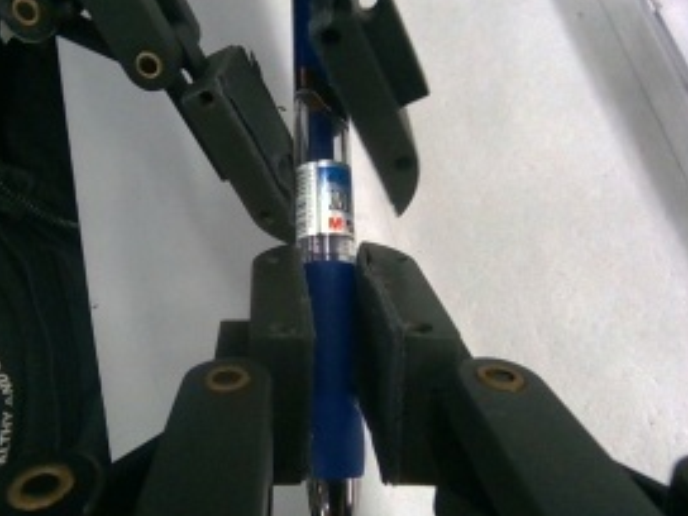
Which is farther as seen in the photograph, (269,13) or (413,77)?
(269,13)

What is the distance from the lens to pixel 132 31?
97 mm

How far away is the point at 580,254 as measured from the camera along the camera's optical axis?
0.180 m

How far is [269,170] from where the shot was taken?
0.350 ft

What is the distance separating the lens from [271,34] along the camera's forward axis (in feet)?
0.674

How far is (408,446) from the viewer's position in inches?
2.86

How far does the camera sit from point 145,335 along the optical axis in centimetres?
18.2

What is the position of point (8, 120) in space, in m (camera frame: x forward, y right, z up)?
(0.234, -0.152, 0.063)

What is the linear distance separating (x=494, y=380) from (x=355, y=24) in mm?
60

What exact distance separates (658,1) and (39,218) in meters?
0.258

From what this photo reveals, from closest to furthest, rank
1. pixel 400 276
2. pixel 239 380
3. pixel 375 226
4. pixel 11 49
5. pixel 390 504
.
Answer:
pixel 239 380
pixel 400 276
pixel 390 504
pixel 375 226
pixel 11 49

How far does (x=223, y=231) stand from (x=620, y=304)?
0.418 ft

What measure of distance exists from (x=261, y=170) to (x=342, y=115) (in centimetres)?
1.9

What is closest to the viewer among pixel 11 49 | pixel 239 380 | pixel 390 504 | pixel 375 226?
pixel 239 380

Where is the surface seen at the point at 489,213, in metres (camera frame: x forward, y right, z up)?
(0.185, 0.046, 0.014)

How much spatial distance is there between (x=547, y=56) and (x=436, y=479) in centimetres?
16.7

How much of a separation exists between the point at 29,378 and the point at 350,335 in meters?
0.187

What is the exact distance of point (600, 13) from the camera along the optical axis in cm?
19.9

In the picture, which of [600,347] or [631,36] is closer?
[600,347]

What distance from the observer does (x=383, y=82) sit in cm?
9.7

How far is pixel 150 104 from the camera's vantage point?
20.2cm

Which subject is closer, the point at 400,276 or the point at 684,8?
the point at 400,276

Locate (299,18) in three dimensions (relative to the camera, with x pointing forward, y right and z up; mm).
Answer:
(98, -8, 43)
